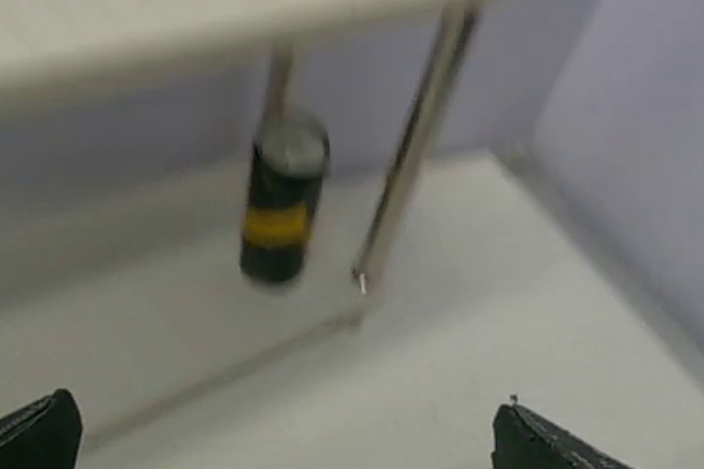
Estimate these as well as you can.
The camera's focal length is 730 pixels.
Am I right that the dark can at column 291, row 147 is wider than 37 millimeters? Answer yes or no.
yes

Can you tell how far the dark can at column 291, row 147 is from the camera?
Looks like 507 millimeters.

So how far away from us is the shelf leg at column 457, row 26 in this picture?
Approximately 455 millimeters.

